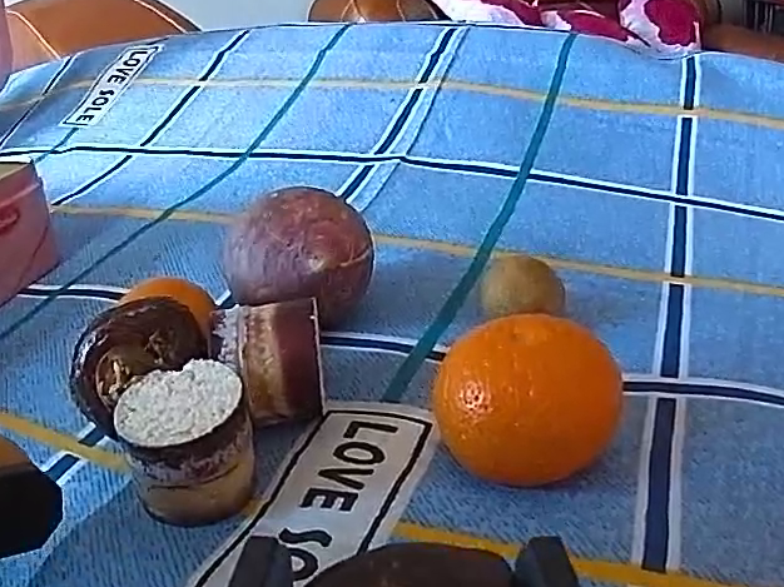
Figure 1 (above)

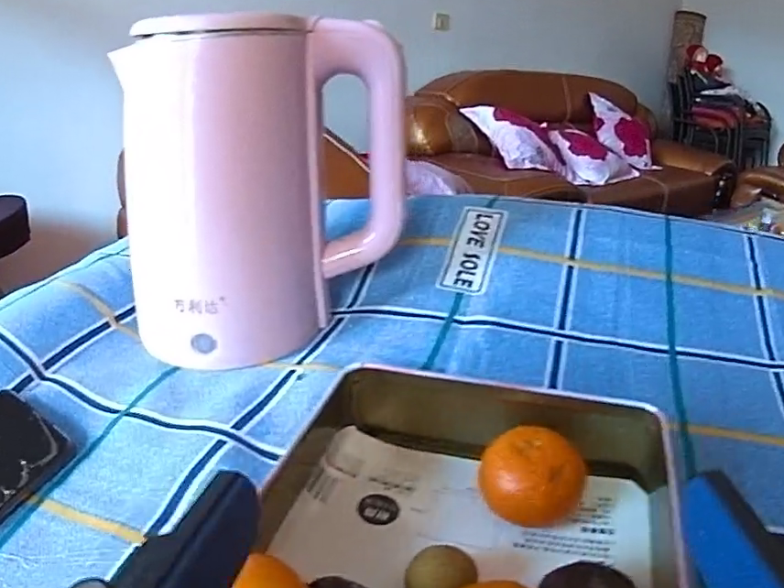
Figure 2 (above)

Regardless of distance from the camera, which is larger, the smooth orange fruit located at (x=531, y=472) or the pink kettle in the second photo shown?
the pink kettle
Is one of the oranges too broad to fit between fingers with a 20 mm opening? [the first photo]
yes
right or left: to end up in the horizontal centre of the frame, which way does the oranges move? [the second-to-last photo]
left
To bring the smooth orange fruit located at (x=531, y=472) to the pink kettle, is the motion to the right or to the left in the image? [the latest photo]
left
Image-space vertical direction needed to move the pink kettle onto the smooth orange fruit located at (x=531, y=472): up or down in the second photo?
down
